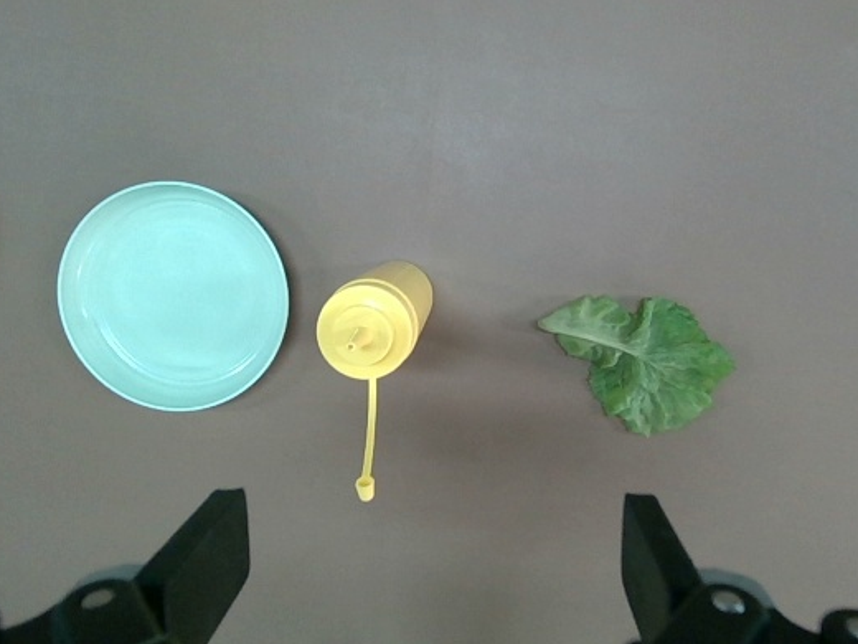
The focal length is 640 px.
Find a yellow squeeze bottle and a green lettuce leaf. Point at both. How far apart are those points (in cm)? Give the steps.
Yellow squeeze bottle: at (377, 319), depth ≈ 40.1 cm
Green lettuce leaf: at (644, 359), depth ≈ 55.3 cm
Difference across the image ≈ 21.1 cm
Depth difference = 55.3 - 40.1 = 15.2 cm
Straight-line distance = sqrt(difference across the image^2 + depth difference^2) = sqrt(21.1^2 + 15.2^2) = 26.0 cm
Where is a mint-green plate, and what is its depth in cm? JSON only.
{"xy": [172, 296], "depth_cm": 56.0}
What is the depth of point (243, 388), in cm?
55.1
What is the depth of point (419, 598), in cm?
59.7
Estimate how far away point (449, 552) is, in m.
0.592
